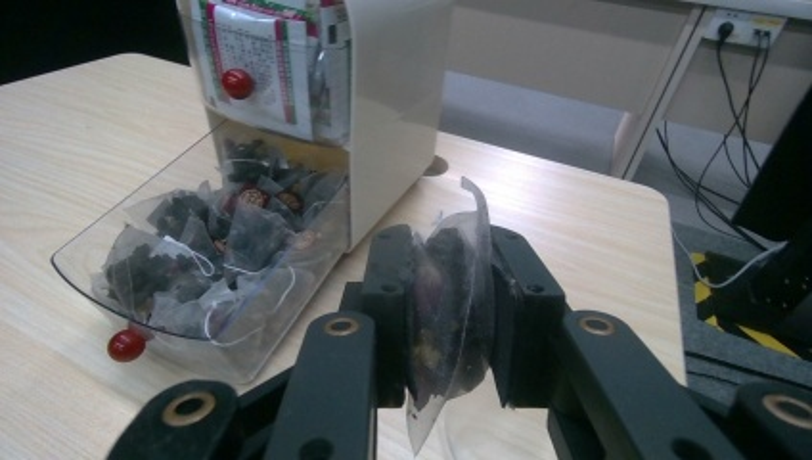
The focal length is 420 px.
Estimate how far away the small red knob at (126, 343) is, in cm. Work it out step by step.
Actual span ≈ 1.6 cm
Edge pixels: (126, 330), (126, 361)
Span in pixels = 361 - 330 = 31 px
Distance = focal length * actual span / span in pixels = 420 * 1.6 / 31 = 21.7 cm
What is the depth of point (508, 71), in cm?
151.1
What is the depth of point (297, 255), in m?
0.247
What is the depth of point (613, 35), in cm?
131.8
